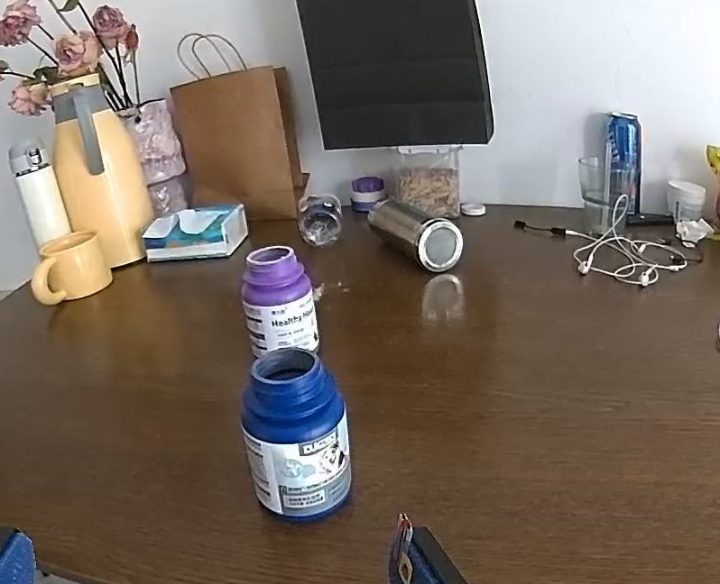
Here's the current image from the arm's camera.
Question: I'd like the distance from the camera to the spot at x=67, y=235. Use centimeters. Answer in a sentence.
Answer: The depth is 73.9 centimetres.

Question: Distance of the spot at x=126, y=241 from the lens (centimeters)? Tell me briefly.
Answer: Maybe 79.4 centimetres.

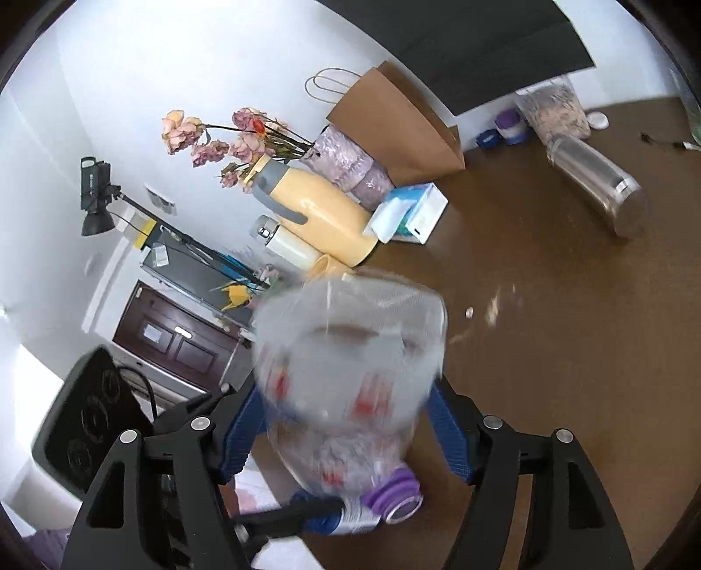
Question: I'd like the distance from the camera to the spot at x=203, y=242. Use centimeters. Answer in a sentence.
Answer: The depth is 228.6 centimetres.

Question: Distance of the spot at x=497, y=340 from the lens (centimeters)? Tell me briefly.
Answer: Maybe 25.4 centimetres.

